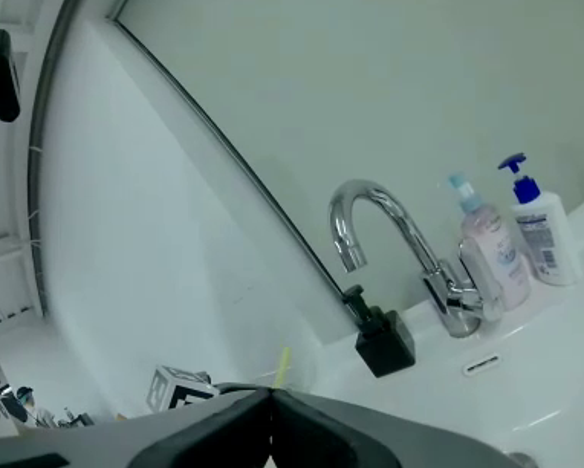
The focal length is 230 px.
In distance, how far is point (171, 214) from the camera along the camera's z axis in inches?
22.21

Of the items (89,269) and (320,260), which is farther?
(89,269)

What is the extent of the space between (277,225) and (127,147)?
20.45 inches

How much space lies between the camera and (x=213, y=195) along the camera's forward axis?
49.4 centimetres

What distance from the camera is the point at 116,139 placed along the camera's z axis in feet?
2.07

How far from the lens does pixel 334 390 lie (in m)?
0.34

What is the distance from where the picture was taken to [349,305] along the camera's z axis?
12.62 inches

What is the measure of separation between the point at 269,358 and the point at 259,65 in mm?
771

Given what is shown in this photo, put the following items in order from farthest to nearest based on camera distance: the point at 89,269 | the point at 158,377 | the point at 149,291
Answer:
the point at 89,269 → the point at 149,291 → the point at 158,377

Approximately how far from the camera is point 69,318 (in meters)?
1.26

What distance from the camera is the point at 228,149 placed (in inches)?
26.06

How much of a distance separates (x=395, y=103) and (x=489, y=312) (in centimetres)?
46.1

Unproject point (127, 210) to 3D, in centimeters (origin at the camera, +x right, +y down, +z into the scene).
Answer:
(-52.4, -9.5, 65.5)

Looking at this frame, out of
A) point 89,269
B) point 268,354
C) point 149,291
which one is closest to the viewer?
point 268,354

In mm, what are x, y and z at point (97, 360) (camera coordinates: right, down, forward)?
(-1328, 800, 1107)

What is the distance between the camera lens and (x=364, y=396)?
288 mm

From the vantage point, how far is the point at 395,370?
0.28 metres

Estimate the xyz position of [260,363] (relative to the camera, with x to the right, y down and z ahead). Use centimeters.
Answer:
(-7.7, 32.4, 52.2)

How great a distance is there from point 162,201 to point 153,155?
4.99 inches

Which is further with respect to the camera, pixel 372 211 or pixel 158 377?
pixel 372 211

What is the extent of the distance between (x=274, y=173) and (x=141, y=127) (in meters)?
0.40

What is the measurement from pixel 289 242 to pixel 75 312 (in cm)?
171.3

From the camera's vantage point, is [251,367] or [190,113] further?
[190,113]
